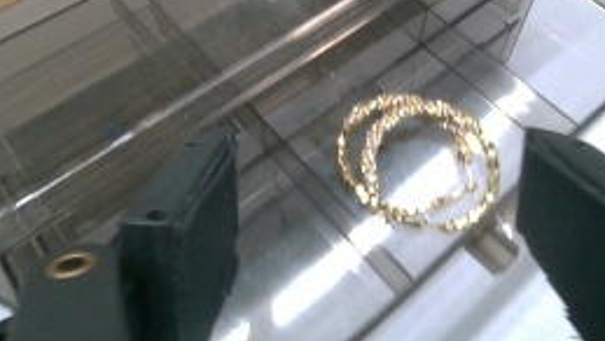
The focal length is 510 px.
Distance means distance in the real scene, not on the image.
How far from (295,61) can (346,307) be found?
0.366ft

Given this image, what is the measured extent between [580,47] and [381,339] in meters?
0.197

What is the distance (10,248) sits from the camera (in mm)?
118

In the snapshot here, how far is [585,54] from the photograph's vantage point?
27.1cm

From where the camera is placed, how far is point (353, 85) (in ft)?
0.573

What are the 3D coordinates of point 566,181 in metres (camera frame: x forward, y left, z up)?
(0.081, -0.043, -0.002)

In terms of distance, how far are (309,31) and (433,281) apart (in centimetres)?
12.2

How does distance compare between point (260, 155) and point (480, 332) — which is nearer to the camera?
point (260, 155)

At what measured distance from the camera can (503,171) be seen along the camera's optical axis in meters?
0.238

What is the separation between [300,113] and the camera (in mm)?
165

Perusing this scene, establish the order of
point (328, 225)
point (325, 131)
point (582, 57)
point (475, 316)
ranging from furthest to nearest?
point (582, 57) → point (328, 225) → point (475, 316) → point (325, 131)

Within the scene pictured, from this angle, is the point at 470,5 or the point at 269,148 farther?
the point at 470,5

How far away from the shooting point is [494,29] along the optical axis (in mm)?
224

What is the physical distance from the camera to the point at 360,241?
22.5 centimetres

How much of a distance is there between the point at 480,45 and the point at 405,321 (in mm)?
128

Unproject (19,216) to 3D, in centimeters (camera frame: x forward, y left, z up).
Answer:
(12.2, 6.6, -1.0)

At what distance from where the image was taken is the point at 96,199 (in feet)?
0.424

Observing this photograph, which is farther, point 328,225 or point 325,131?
point 328,225

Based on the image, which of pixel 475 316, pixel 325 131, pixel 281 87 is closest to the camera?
pixel 281 87

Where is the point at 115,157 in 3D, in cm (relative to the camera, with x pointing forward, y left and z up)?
(13.0, 4.7, 0.3)

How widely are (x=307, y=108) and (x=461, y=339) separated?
0.113m

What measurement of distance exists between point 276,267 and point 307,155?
0.192 ft

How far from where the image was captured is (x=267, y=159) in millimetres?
173
